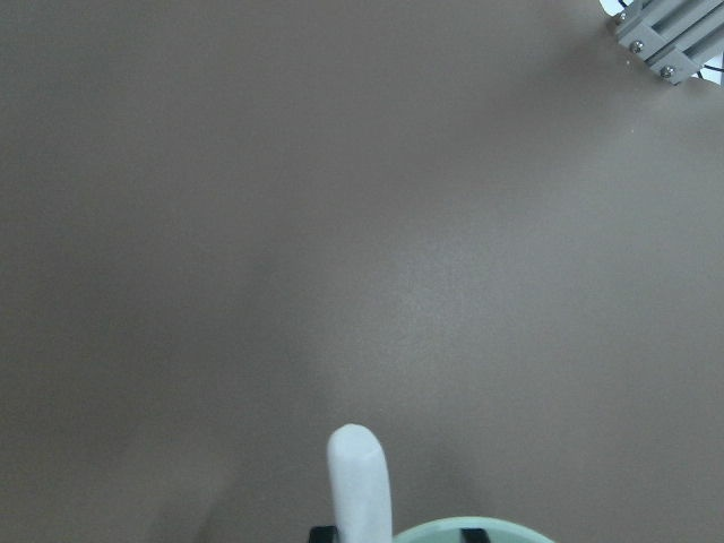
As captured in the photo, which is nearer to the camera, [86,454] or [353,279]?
[86,454]

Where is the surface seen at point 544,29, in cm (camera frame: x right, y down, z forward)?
(12.7, -17.1, 36.6)

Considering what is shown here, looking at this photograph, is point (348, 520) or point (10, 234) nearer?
point (348, 520)

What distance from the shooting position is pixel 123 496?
0.179 metres

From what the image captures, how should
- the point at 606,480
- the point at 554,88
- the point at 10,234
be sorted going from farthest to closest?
the point at 554,88 → the point at 606,480 → the point at 10,234

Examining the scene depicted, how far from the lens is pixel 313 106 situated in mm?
265

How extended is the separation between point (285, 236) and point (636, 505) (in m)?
0.221

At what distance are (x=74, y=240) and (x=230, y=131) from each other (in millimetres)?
83

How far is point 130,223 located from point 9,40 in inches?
3.60

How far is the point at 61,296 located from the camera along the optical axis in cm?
19.1

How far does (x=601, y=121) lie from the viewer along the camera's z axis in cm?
35.9

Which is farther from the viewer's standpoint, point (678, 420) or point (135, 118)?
point (678, 420)

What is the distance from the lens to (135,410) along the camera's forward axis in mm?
189

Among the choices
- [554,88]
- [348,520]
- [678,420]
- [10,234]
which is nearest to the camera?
[348,520]

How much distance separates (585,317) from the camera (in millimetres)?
294

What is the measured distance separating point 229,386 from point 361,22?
21.5 centimetres

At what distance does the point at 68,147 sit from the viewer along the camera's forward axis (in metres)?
0.209

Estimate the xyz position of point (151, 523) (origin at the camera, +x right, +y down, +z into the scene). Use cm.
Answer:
(-7.2, 8.5, 18.0)

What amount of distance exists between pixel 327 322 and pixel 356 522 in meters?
0.086

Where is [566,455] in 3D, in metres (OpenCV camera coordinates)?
(0.100, 0.089, 0.258)

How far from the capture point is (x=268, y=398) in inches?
8.25

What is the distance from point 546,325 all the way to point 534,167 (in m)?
0.098

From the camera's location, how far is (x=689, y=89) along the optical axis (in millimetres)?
421
